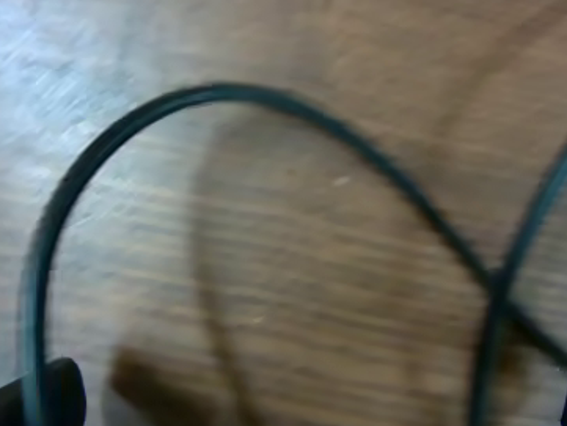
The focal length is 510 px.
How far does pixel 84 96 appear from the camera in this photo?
0.11 m

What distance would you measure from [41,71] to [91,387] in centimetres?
6.7

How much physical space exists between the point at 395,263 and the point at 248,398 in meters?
0.04

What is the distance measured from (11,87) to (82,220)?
1.25 inches

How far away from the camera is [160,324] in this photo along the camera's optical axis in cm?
11.0

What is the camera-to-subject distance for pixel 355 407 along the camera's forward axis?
107mm

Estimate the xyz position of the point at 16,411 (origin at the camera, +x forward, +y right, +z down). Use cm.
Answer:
(8.0, -3.9, 2.9)

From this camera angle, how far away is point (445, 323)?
0.10 m

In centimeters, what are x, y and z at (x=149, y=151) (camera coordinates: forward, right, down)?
(10.9, -2.8, -1.3)

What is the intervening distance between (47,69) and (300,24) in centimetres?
5.4

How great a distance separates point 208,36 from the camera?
0.11m

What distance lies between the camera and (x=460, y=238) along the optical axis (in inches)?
4.11

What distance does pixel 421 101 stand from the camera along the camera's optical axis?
4.11 inches

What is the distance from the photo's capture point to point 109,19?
109mm

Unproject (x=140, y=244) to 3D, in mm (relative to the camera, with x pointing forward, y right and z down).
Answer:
(110, -29, 7)

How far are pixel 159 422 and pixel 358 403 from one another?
0.138 ft

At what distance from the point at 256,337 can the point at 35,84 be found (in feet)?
0.23

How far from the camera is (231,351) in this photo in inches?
4.29
